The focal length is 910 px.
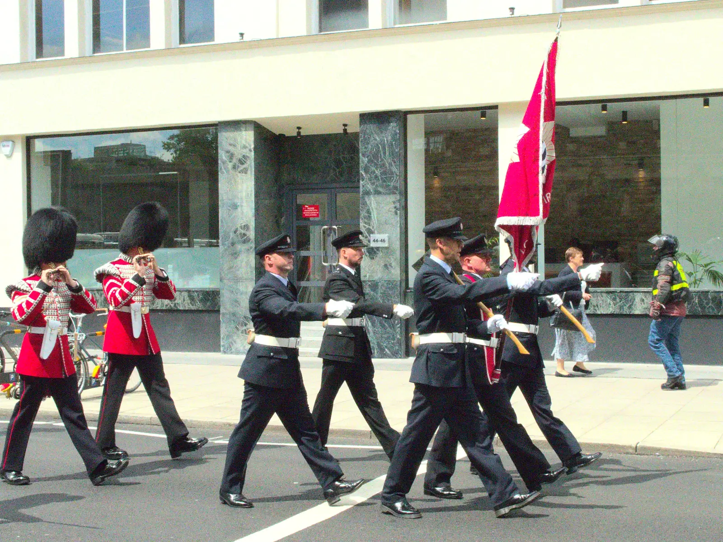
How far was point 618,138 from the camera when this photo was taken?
13742 mm

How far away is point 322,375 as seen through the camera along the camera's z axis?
7.39 metres

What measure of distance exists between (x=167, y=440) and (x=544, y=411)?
3.13m

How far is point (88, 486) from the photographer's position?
680 cm

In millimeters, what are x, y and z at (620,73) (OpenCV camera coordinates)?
(3767, -2869, 13227)

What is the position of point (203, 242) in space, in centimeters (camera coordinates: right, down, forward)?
(-280, -51, 1608)

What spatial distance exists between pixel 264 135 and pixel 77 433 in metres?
9.71

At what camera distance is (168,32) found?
15820 mm

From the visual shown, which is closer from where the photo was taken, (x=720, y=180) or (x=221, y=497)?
(x=221, y=497)

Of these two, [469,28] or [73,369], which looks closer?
[73,369]

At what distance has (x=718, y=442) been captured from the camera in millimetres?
7875

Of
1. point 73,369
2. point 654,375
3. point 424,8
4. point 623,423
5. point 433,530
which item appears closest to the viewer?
point 433,530

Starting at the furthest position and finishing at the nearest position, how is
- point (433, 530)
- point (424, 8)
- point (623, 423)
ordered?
point (424, 8) > point (623, 423) > point (433, 530)

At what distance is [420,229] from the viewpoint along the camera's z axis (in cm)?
1462

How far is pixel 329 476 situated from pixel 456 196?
29.4ft

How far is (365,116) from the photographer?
14.7 meters

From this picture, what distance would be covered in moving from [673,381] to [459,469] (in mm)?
4705

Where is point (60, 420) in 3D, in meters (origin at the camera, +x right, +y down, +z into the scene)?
(-3.34, 1.66, 10.09)

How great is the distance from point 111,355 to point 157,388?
18.3 inches

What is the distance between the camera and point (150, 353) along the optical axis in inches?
302

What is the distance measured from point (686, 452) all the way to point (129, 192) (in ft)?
38.5

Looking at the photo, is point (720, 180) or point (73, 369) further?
point (720, 180)

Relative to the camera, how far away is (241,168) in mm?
15328
